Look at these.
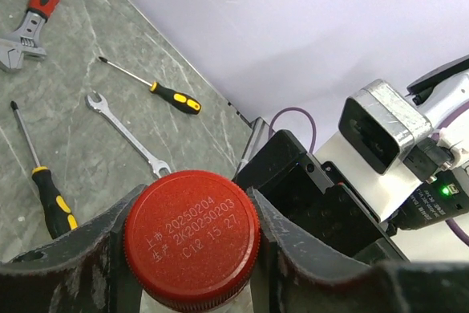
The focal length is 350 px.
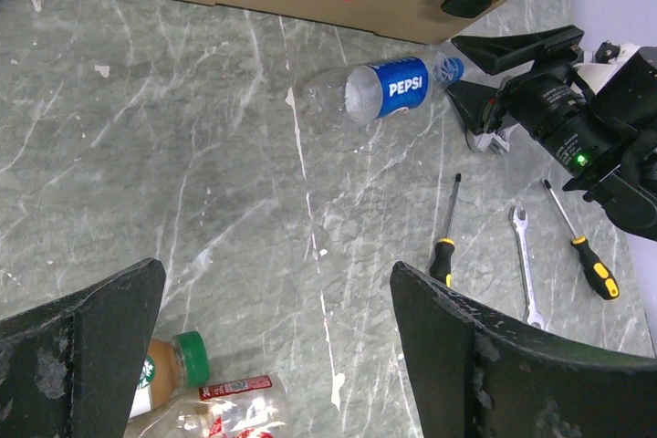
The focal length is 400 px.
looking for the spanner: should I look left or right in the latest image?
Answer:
right
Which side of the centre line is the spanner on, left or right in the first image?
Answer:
left
